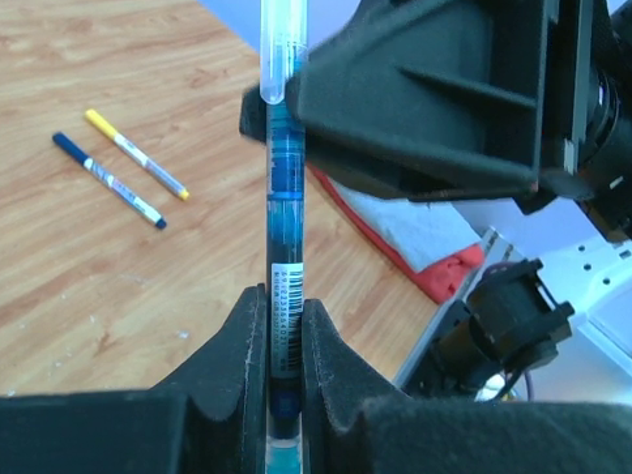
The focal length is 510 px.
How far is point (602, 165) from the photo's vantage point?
22.3 centimetres

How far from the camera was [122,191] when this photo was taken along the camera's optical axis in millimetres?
483

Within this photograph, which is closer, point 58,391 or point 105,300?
point 58,391

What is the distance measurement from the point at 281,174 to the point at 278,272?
2.4 cm

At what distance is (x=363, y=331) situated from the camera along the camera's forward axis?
533mm

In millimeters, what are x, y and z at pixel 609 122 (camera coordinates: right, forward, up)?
(116, 207, 46)

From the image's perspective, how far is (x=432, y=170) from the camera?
142 mm

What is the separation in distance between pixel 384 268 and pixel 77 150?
0.36 metres

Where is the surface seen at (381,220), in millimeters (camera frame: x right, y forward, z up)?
(78, 620, 20)

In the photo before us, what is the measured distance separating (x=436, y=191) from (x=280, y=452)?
0.09 metres

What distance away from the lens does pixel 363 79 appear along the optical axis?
0.411ft

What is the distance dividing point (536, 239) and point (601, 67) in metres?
0.62

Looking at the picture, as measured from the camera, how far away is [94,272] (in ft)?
1.38

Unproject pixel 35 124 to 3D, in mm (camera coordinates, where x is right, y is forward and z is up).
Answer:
(-278, 490, 112)

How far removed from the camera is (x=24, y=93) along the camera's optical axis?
0.51m

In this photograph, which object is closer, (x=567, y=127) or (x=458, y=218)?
(x=567, y=127)

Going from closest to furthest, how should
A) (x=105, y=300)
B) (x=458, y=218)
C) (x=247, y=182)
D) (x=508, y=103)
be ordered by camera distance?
(x=508, y=103) < (x=105, y=300) < (x=247, y=182) < (x=458, y=218)

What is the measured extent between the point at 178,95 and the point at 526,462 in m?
0.66

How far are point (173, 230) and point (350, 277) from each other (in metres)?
0.20

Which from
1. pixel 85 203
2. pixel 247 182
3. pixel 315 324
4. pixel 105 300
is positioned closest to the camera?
pixel 315 324

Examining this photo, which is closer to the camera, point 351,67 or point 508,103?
point 351,67

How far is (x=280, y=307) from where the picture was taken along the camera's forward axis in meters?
0.13

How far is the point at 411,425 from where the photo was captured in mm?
33
